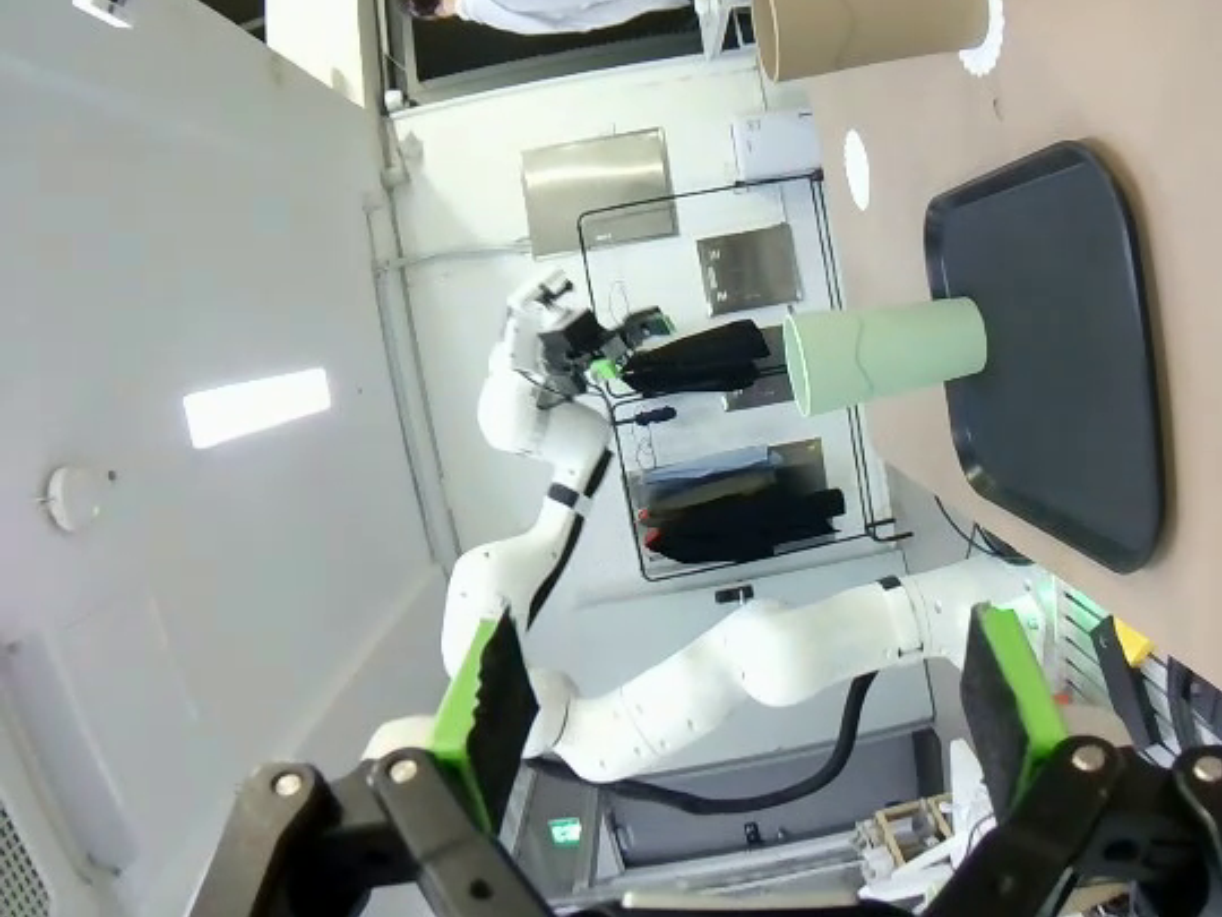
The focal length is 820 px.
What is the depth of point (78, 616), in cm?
147.8
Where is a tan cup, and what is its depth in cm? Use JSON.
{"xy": [827, 16], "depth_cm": 48.8}
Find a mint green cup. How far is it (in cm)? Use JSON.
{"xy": [847, 356], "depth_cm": 63.1}
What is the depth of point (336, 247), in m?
3.460
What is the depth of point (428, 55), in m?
4.102
